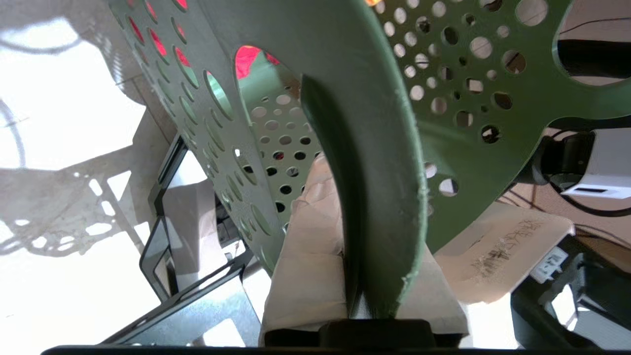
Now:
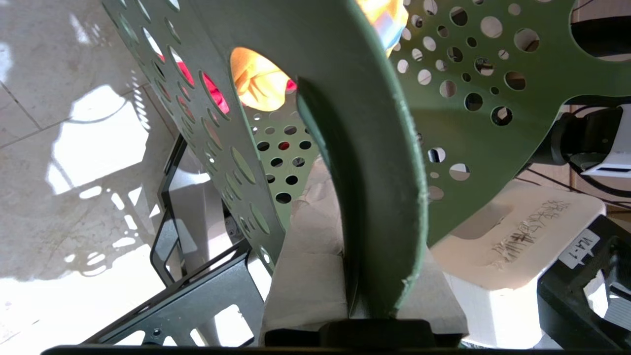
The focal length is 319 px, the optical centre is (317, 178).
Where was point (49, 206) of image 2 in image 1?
[25, 201]
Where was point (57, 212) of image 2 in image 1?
[35, 207]
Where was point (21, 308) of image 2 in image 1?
out of view
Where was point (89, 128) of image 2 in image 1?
[73, 121]
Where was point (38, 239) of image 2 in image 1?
[15, 233]
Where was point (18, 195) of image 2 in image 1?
out of view
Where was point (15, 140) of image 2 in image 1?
out of view
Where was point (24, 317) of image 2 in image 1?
out of view
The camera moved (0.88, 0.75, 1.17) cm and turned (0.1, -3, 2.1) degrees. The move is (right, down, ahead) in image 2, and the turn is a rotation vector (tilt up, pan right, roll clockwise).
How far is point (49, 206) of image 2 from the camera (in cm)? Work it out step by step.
Same point in image 1: (25, 201)
Lens distortion: too large to triangulate
Depth ≈ 64.6 cm
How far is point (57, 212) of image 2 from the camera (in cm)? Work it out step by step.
Same point in image 1: (35, 207)
Lens distortion: too large to triangulate
Depth ≈ 65.6 cm
